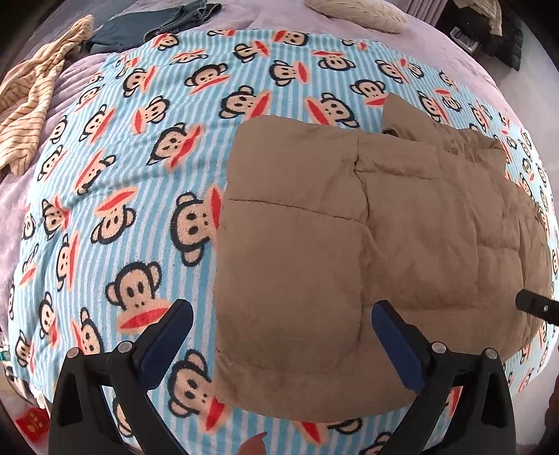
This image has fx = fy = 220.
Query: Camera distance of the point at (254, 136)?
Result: roughly 6.6 in
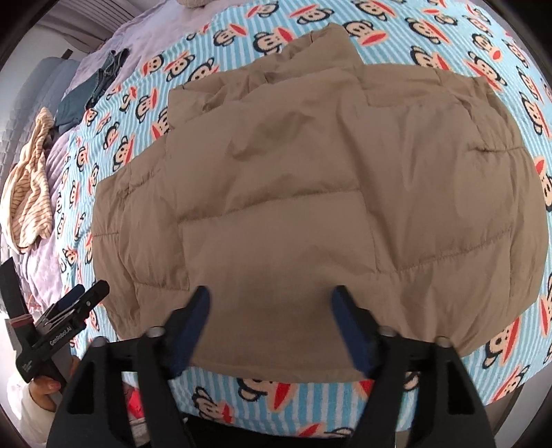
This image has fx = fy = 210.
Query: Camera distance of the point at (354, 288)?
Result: roughly 5.2 in
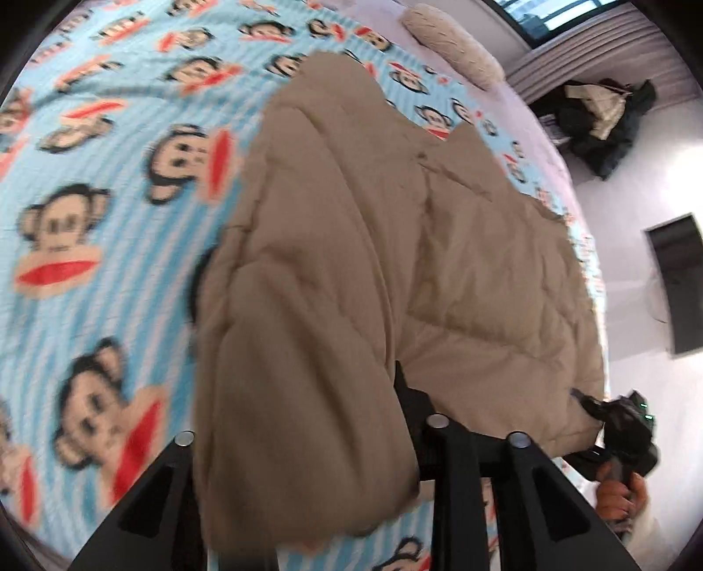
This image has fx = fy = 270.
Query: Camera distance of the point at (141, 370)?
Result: roughly 4.1 in
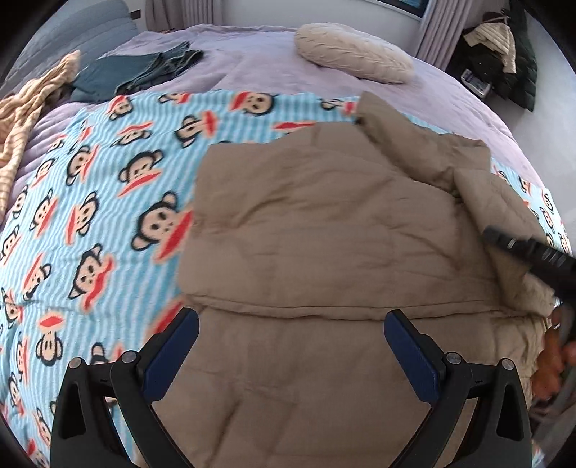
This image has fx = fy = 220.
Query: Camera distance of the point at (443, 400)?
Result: roughly 1.6 in
